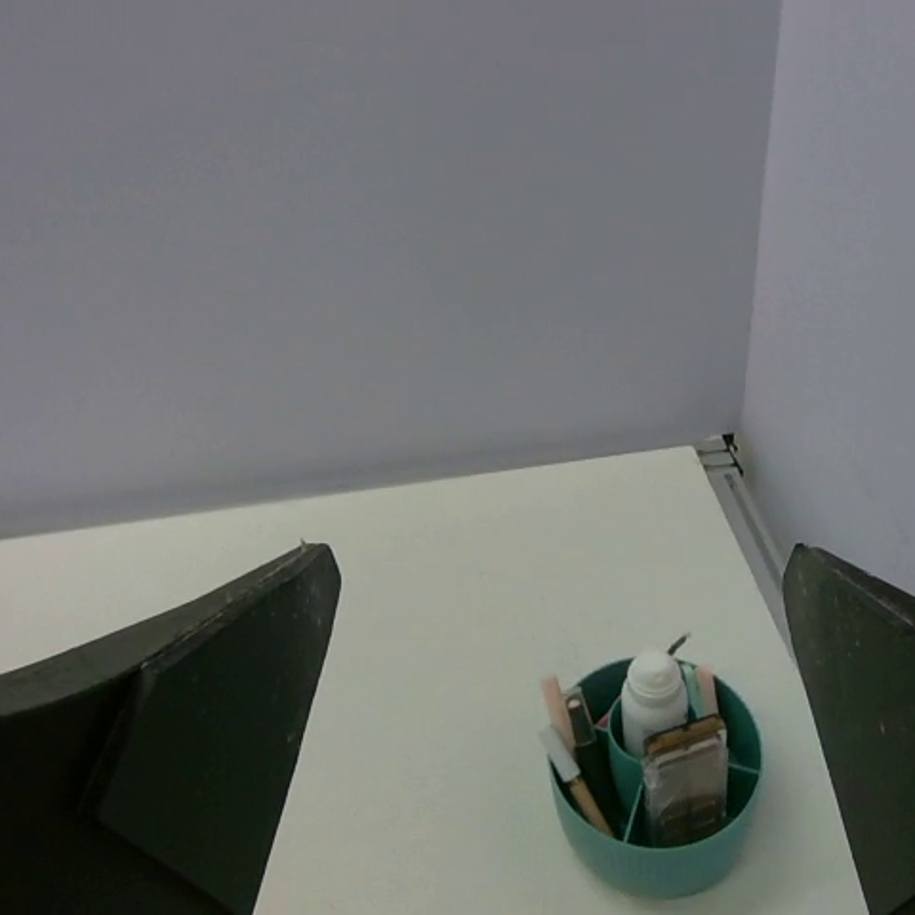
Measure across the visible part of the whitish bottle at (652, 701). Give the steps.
True size ≈ 4.2 cm
Edges: (621, 705), (688, 698)
Size in the image = √((688 - 621)² + (705 - 698)²) = 67 px
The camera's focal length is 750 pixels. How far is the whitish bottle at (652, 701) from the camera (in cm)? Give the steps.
Distance from the camera = focal length × true size / size in the image = 750 × 4.2 / 67 = 47.0 cm
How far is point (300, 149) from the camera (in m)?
0.697
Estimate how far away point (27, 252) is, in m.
0.723
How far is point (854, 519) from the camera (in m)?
0.671
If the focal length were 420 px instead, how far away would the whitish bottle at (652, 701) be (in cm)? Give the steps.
Distance from the camera = focal length × true size / size in the image = 420 × 4.2 / 67 = 26.3 cm
